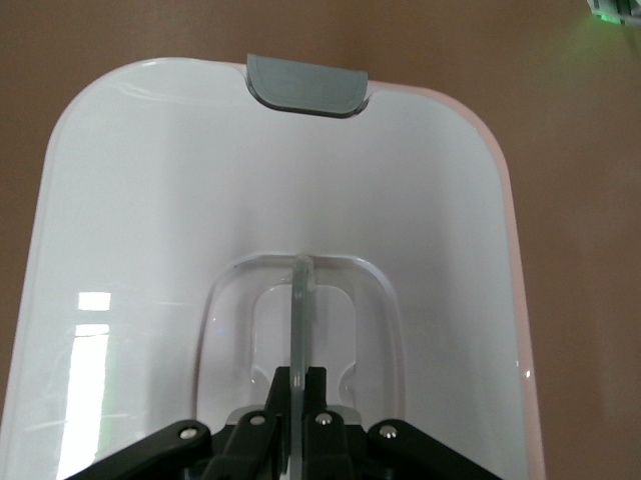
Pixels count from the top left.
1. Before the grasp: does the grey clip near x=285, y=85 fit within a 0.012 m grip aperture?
No
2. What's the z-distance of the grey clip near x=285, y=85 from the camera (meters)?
0.216
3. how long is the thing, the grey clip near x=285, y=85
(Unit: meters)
0.066
